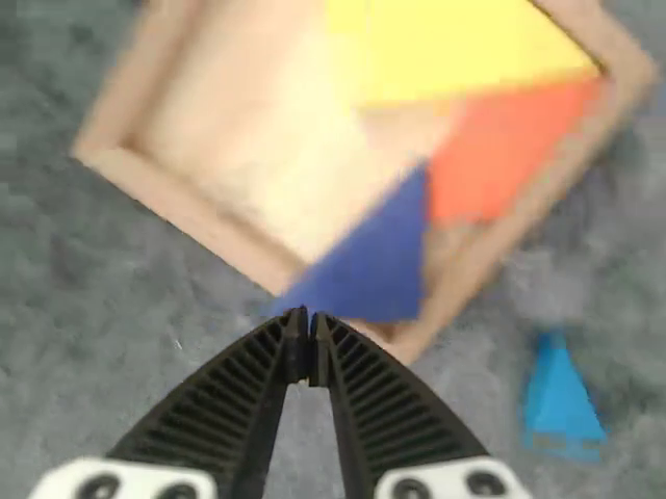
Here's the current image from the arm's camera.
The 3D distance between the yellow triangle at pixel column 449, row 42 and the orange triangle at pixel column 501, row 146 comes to 33mm.
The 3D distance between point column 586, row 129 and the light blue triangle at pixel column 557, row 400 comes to 91mm.
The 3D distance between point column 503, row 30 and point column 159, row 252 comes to 124mm.
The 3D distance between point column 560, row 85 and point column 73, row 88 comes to 144mm.
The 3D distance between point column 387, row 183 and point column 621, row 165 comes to 75mm.
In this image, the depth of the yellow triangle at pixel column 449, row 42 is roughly 131mm.
